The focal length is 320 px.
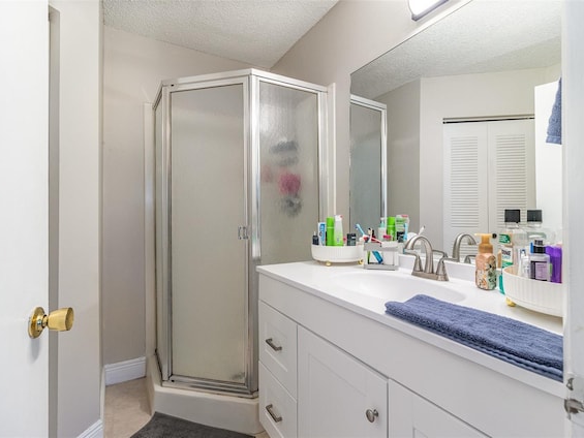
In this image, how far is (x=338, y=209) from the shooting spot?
71.9 inches

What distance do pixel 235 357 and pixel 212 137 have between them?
4.06 ft

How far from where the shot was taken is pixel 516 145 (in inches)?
38.0

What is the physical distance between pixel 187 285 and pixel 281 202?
0.74 m

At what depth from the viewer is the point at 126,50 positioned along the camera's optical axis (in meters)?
2.14

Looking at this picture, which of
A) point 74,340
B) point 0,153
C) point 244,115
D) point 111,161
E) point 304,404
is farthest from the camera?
point 111,161

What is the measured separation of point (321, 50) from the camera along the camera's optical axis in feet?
6.37

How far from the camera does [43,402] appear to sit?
2.03 ft

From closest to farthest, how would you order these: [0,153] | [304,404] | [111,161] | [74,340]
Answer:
[0,153] → [304,404] → [74,340] → [111,161]

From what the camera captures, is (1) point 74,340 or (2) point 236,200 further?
(2) point 236,200

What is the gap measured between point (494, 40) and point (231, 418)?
1973mm

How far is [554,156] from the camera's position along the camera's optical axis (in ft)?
2.85

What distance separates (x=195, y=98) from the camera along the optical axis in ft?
6.03

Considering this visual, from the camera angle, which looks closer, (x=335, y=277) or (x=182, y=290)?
(x=335, y=277)

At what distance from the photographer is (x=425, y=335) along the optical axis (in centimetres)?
62

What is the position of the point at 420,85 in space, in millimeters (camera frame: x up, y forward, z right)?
(550, 1284, 528)

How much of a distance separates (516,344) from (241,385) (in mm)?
1523

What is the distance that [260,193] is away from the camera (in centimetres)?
172

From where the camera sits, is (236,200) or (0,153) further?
(236,200)

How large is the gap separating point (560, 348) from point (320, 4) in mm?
1966

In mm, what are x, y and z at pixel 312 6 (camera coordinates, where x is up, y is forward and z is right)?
(1227, 1831, 122)

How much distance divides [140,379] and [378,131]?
2145mm

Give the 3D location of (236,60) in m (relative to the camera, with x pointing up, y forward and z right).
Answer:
(1.25, 2.52, -0.44)
